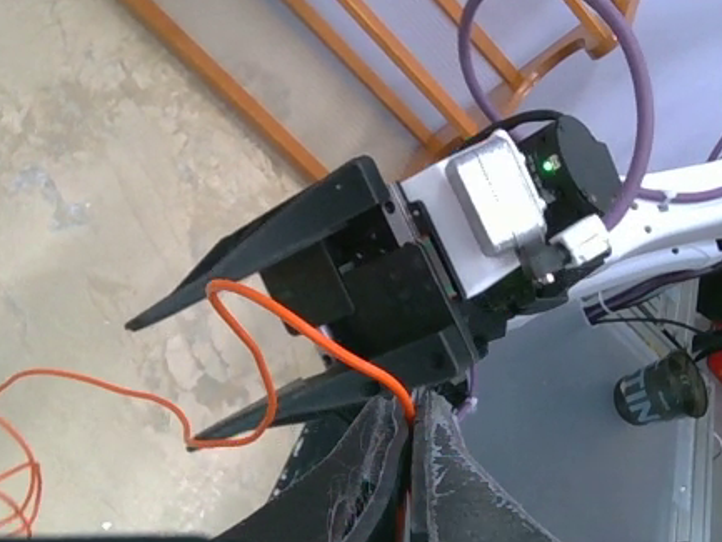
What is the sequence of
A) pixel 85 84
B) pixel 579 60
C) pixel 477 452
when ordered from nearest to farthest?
1. pixel 85 84
2. pixel 477 452
3. pixel 579 60

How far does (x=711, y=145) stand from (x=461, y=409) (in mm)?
431

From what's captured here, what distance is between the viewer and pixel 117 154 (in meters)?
0.615

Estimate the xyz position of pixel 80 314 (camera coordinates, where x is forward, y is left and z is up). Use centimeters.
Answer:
(54.4, 20.0, -3.2)

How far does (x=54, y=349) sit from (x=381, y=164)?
1.306ft

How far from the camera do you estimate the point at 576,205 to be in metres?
0.328

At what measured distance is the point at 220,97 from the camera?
702 millimetres

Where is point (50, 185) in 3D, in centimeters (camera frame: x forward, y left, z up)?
(56.9, 23.0, 6.3)

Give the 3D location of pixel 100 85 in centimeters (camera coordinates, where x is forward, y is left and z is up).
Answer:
(63.1, 21.4, 15.4)

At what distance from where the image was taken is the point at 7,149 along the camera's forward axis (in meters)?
0.562

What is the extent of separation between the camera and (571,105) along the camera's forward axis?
80.6cm

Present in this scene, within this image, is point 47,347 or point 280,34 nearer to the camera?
point 47,347

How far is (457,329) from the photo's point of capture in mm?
299

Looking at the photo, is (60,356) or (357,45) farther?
(357,45)

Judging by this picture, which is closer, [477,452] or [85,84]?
[85,84]

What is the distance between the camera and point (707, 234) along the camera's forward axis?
0.484 m

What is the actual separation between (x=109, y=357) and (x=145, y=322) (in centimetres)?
23.8

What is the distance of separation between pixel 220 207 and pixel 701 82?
52.8 cm

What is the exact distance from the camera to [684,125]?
79.4cm

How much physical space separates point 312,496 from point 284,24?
29.97 inches

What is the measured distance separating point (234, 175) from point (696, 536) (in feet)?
2.380

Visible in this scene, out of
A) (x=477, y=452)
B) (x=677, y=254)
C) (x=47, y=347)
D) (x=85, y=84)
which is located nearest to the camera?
(x=47, y=347)

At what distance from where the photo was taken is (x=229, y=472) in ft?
1.842
